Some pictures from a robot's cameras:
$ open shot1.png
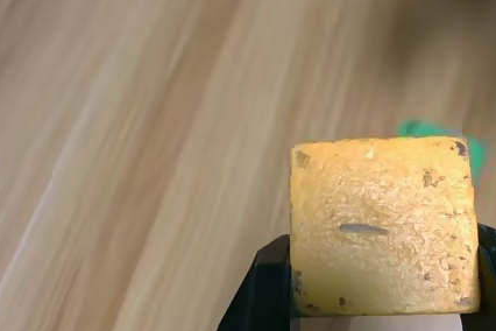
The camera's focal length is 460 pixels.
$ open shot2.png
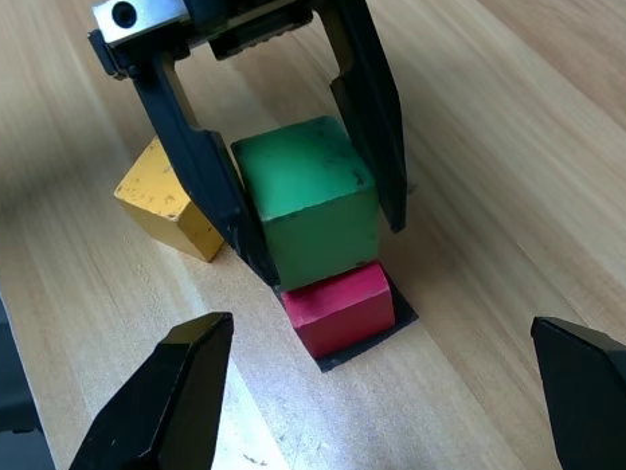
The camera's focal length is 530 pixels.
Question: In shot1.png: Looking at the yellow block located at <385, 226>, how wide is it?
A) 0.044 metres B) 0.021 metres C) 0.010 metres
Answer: A

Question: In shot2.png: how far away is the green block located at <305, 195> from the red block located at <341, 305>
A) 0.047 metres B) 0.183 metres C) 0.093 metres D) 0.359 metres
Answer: A

